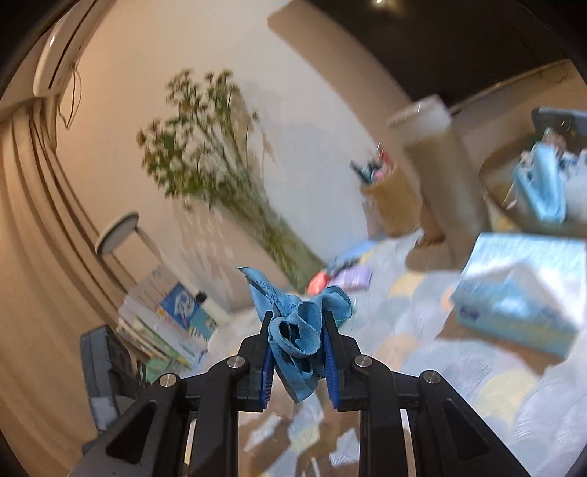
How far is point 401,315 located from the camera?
26.0 cm

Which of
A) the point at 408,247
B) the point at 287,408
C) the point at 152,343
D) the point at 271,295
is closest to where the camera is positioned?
the point at 271,295

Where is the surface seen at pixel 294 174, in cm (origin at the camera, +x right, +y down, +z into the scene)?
(-0.1, -18.6, 47.1)

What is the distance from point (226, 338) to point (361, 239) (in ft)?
1.447

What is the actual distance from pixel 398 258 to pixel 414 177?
0.205 meters

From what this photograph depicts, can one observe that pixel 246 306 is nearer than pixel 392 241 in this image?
No

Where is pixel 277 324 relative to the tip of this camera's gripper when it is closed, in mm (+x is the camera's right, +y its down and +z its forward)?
(-9, -7, -30)

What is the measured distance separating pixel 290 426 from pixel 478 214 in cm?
33.8

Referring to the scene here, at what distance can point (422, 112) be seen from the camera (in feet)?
0.481

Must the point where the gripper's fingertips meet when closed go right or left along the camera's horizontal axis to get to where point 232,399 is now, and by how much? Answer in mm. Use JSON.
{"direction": "left", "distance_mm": 21}

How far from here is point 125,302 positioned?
51.5 cm

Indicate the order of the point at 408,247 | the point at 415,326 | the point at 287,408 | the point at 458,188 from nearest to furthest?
the point at 458,188 < the point at 415,326 < the point at 287,408 < the point at 408,247

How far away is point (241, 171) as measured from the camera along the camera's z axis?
42.2 centimetres

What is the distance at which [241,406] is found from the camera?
65mm

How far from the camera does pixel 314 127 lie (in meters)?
0.409

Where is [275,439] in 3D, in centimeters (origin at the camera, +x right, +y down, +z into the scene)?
(-2.4, 23.4, 22.6)

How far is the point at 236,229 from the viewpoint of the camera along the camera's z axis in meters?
0.574

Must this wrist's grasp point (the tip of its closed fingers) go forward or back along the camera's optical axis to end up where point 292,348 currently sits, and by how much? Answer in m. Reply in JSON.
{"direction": "back", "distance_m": 0.039}

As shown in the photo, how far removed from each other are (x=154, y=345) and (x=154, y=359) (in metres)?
0.054

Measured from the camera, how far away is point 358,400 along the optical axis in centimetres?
6.3

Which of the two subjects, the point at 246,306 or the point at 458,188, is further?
the point at 246,306

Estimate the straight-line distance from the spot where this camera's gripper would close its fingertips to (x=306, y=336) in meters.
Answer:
0.032

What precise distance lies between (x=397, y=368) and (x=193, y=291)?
0.598 metres

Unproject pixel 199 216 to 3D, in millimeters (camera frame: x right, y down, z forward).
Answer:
(-258, -117, 571)

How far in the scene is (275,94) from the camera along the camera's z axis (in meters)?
0.381

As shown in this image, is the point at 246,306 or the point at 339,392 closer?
the point at 339,392
